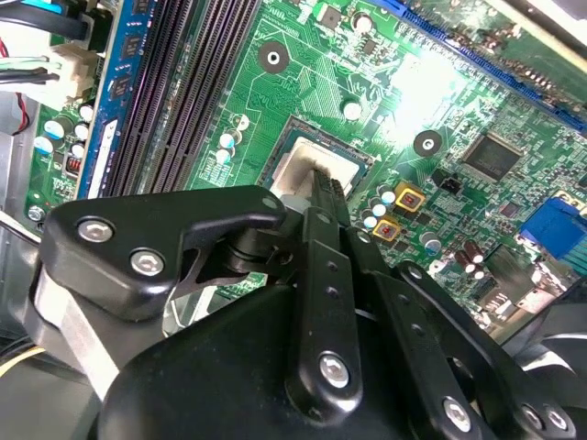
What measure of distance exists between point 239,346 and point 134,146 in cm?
12.1

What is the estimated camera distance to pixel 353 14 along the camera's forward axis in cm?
13.4

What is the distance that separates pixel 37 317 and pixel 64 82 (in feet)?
0.293

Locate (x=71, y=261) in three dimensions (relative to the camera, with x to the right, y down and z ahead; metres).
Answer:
(-0.040, 0.008, 0.065)

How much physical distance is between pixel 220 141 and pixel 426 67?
3.47 inches

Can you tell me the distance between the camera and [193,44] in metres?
0.137

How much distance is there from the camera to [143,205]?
0.084 metres

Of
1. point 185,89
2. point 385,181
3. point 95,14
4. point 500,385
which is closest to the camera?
point 500,385

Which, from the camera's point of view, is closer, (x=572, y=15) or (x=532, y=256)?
(x=572, y=15)

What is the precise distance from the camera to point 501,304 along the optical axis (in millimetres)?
196

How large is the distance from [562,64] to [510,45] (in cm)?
1.5

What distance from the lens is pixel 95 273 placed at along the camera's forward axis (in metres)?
0.065

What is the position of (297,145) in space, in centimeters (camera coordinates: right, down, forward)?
(0.2, -3.1, 15.4)

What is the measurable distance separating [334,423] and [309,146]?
0.115 m

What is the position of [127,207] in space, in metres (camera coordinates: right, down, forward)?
(-0.037, -0.002, 0.081)

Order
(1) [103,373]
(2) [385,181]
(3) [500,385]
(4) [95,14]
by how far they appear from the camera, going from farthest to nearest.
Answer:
(2) [385,181] → (4) [95,14] → (3) [500,385] → (1) [103,373]

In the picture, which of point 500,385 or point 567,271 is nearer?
point 500,385

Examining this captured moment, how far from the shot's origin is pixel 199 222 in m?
0.090

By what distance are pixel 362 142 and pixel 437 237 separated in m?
0.063

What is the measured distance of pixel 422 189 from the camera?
0.559ft

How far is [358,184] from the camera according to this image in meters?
0.166

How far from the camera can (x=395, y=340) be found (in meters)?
0.081
